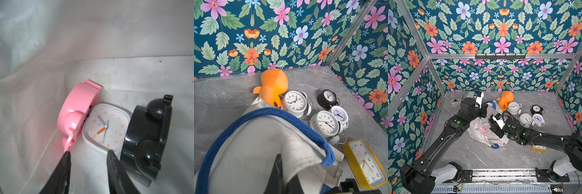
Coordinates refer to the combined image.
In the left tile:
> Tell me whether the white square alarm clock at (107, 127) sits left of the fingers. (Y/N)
N.
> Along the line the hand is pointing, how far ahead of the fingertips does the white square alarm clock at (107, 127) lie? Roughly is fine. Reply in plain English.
In the pointing direction, the distance still to close between the jaws and the white square alarm clock at (107, 127) is 0.10 m.
